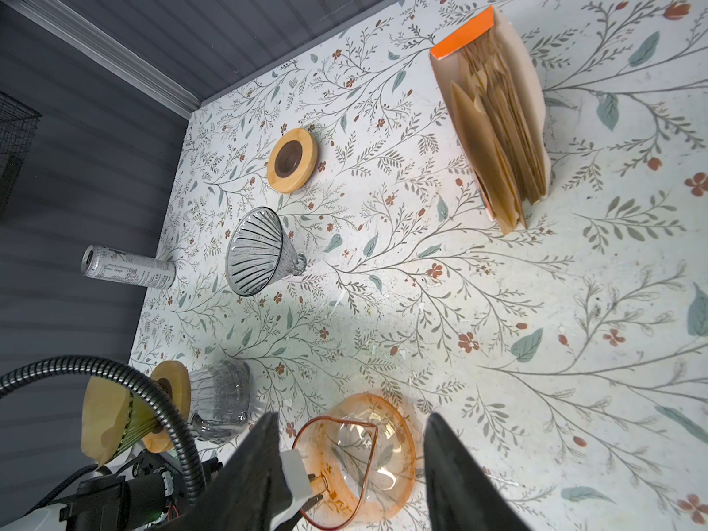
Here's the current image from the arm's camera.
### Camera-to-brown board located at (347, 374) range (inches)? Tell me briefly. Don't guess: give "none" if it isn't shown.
none

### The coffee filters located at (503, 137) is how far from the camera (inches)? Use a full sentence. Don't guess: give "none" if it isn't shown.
The coffee filters located at (503, 137) lie at roughly 9.5in from the camera.

